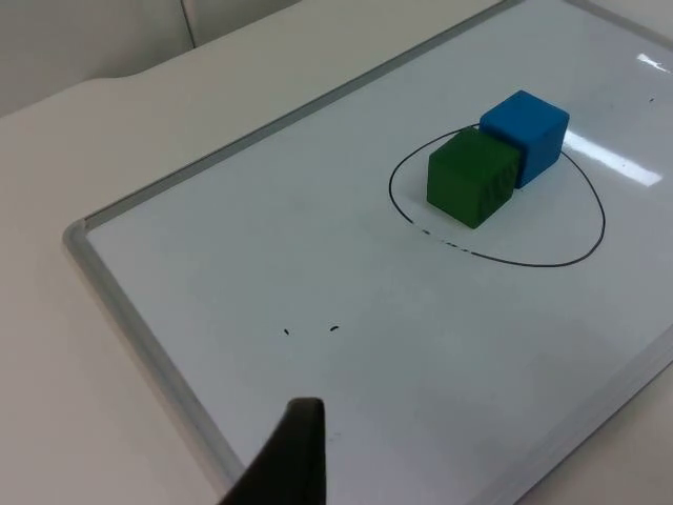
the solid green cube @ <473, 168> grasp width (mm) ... 73
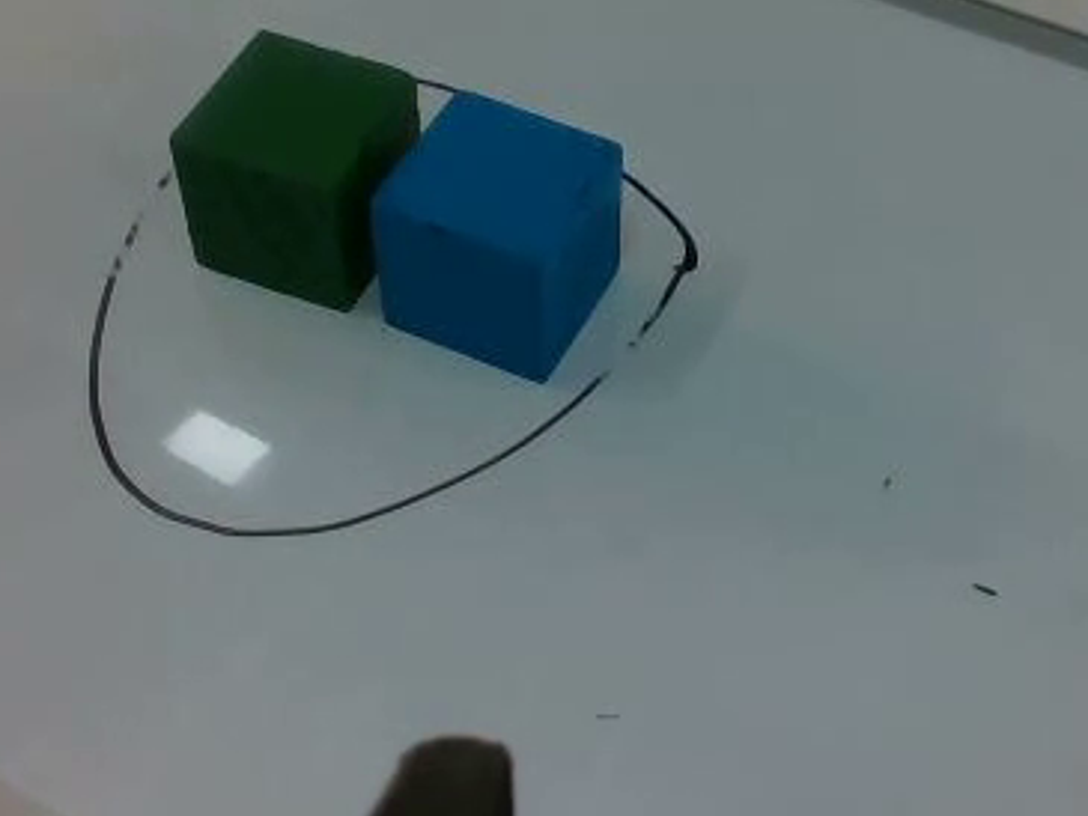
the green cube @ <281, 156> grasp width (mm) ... 53
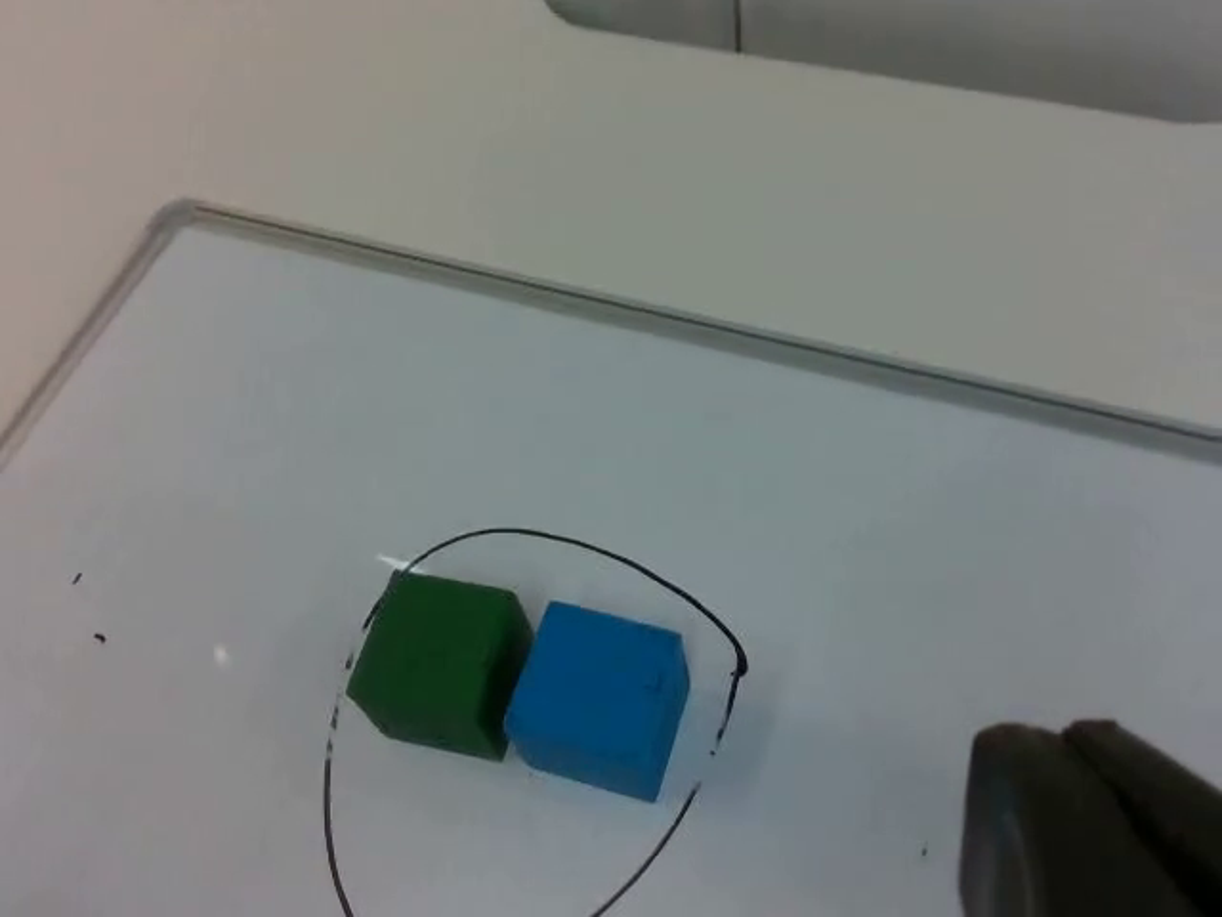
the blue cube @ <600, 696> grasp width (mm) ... 59
